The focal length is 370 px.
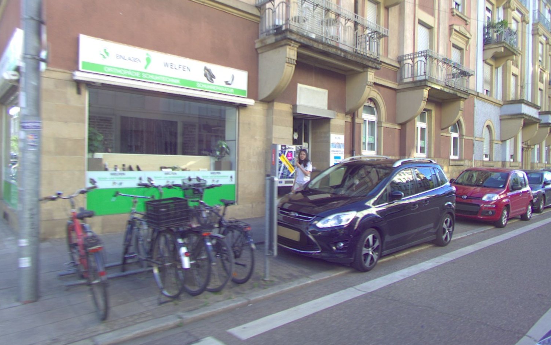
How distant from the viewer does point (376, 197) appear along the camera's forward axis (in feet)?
19.0

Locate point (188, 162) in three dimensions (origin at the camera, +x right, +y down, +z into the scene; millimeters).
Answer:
(-2067, -228, 8491)

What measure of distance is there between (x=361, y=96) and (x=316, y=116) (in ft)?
4.60

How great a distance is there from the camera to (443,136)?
1674cm

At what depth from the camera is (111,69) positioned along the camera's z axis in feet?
21.6

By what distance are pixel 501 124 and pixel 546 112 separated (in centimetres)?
697

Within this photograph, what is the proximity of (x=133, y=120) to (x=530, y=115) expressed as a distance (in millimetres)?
21937

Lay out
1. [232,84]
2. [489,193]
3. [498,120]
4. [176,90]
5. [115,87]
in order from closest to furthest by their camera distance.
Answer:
1. [115,87]
2. [176,90]
3. [232,84]
4. [489,193]
5. [498,120]

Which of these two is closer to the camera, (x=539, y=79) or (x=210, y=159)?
(x=210, y=159)

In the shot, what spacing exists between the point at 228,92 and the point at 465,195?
6.84 metres

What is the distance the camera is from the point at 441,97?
15832 mm

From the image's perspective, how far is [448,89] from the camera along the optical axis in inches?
569

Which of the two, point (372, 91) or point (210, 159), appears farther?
point (372, 91)

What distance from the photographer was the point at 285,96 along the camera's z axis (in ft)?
31.2

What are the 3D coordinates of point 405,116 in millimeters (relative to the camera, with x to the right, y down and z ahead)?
(4786, -1988, 13764)

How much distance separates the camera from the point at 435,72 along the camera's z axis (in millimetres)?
15570

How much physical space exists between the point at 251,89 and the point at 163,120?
14.3ft

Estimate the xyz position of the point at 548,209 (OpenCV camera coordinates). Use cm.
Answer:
(991, 127, 1400)

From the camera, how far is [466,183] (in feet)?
35.1

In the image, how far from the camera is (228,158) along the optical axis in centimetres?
891

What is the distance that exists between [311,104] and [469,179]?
5.04 m

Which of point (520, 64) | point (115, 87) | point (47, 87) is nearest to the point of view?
point (47, 87)

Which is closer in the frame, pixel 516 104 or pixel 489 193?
pixel 489 193
